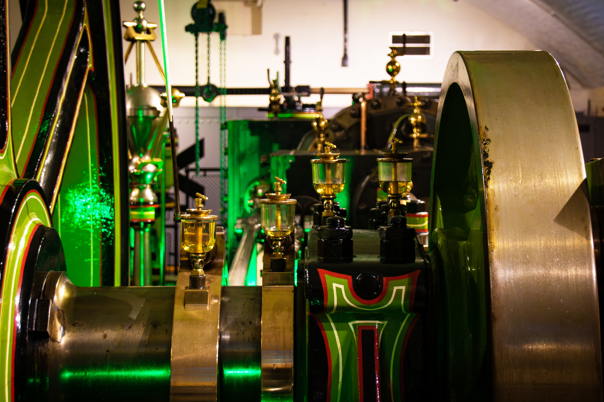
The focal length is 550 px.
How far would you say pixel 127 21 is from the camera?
114 inches

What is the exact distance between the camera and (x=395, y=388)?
1087 mm

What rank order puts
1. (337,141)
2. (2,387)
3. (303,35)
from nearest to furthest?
1. (2,387)
2. (337,141)
3. (303,35)

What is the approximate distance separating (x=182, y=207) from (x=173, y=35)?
404 centimetres

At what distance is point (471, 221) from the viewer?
45.3 inches

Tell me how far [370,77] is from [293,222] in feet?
25.7

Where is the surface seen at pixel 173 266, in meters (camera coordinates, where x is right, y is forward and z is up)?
(-1.43, 6.14, -0.73)

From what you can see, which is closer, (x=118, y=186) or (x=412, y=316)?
(x=412, y=316)

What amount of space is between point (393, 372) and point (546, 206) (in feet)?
1.52

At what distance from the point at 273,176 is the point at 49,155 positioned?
2.09 meters

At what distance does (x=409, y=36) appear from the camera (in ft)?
29.2

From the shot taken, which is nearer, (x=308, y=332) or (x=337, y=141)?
(x=308, y=332)

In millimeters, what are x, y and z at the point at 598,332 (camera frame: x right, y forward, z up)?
(429, 795, -191)

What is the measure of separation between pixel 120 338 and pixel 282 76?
857 centimetres

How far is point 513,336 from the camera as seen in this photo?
0.80 m

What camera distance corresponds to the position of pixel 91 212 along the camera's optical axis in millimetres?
1745

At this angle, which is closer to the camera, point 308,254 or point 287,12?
point 308,254

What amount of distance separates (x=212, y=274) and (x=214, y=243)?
0.07 metres

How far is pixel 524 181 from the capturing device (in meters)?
0.83

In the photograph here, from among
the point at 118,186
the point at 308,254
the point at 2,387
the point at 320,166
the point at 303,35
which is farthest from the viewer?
the point at 303,35

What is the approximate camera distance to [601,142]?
311 inches

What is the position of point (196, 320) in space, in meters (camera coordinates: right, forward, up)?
(-0.21, 1.12, -0.24)

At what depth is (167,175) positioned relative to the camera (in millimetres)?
5141
